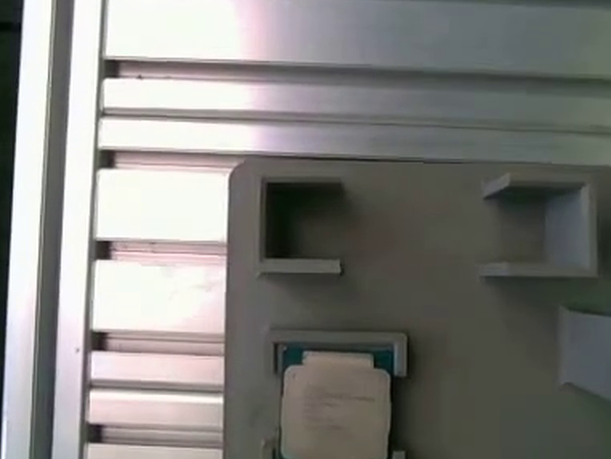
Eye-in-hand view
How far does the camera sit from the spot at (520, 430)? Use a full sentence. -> The camera's distance to the spot at (520, 430) comes out to 26.4cm.
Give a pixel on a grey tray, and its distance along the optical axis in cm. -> (481, 339), 26.6cm
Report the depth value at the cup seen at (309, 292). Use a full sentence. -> I can't find the cup in this picture.
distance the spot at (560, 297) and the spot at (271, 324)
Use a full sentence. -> The segment joining the spot at (560, 297) and the spot at (271, 324) has a length of 12.3cm.
